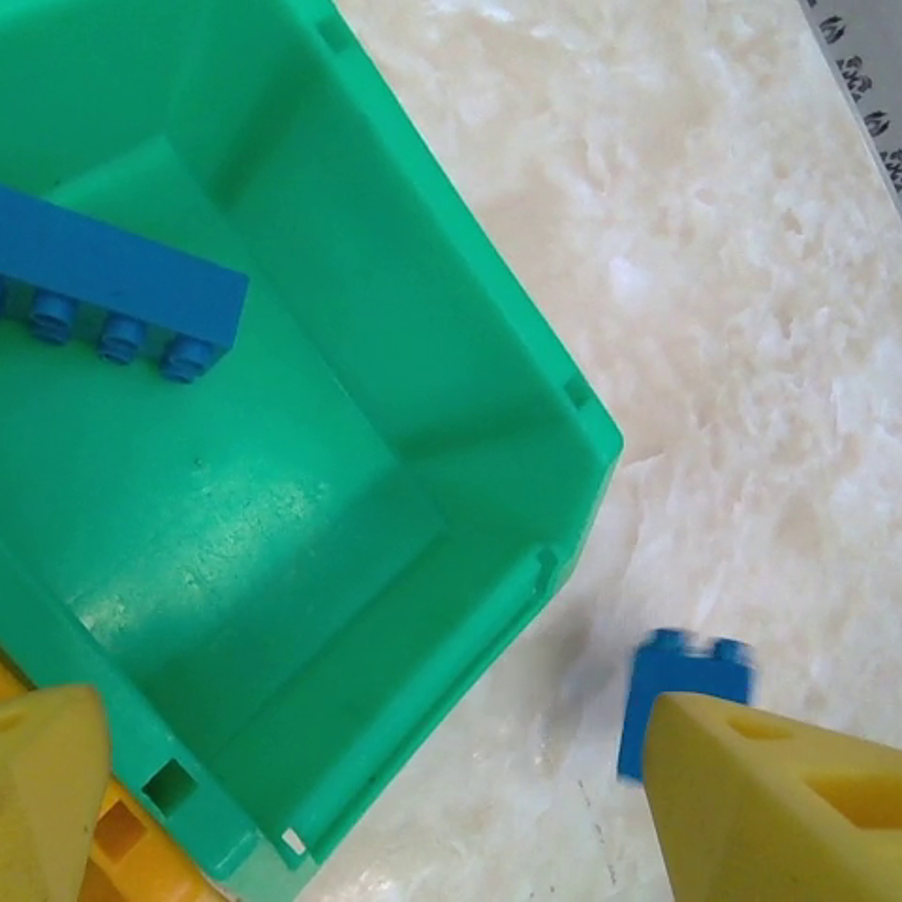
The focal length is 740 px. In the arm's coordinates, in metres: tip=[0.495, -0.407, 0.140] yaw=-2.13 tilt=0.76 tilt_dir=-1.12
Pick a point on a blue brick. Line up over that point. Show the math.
Blue brick: at (27, 258)
Going straight down, the gripper lands at: (180, 653)
Gap right in the picture: about -0.045 m
Gap up in the picture: about 0.085 m
Picture right, in the arm's axes = (cos(yaw), sin(yaw)) = (cos(-2.13), sin(-2.13)) = (-0.531, -0.848)
Picture up, in the arm's axes = (-sin(yaw), cos(yaw)) = (0.848, -0.531)
Move = gap right * picture right + gap up * picture up = -0.045 * (-0.531, -0.848) + 0.085 * (0.848, -0.531) = (0.096, -0.007) m
New position = tip + move = (0.495, -0.407) + (0.096, -0.007) = (0.591, -0.414) m
Distance to move = sqrt(0.096^2 + (-0.007)^2) = 0.096 m
Already lined up (within 0.02 m)? 0.096 >= 0.02, so no
